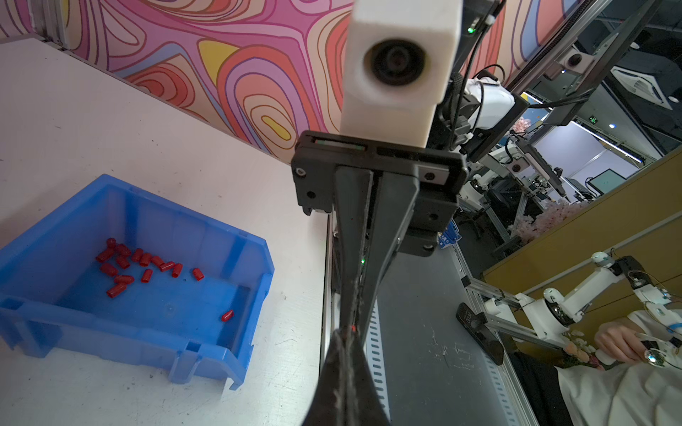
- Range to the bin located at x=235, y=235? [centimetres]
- 33.4 centimetres.
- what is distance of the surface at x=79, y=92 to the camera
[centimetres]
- 47.7 centimetres.
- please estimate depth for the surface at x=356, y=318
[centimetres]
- 10.7 centimetres.
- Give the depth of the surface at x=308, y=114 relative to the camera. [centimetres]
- 67.6 centimetres.
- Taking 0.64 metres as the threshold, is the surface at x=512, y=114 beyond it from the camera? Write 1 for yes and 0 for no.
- 0
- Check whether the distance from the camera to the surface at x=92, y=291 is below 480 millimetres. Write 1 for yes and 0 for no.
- 1
